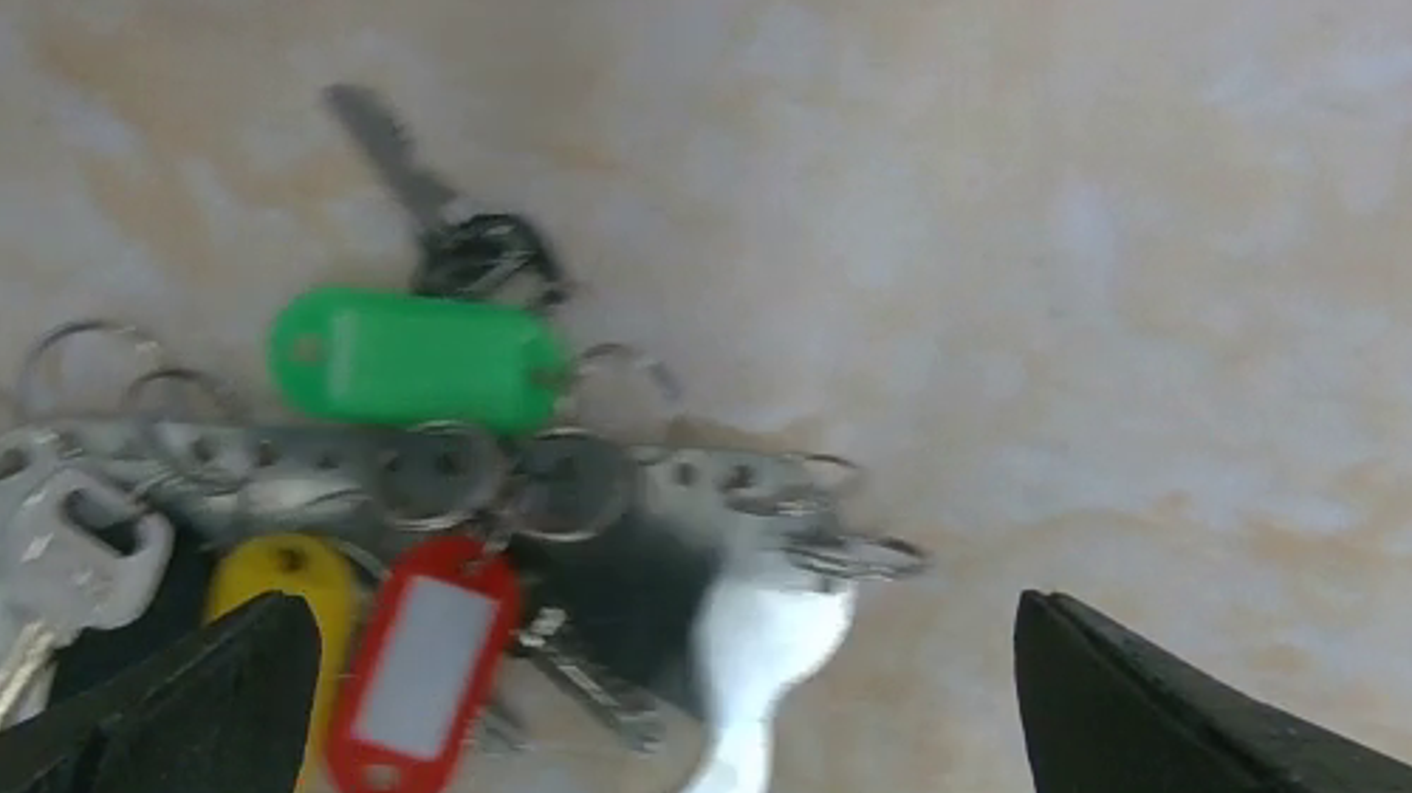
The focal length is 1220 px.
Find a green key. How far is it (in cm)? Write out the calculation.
Pixel: (391, 356)
Edges: (269, 349), (567, 372)
Size in pixels = sqrt((567 - 269)^2 + (372 - 349)^2) = 299 px
Real size: about 5.1 cm
Distance = focal length * real size / size in pixels = 1220 * 5.1 / 299 = 20.8 cm
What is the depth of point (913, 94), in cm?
22.5
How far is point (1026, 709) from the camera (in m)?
0.147
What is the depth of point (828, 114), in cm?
22.3
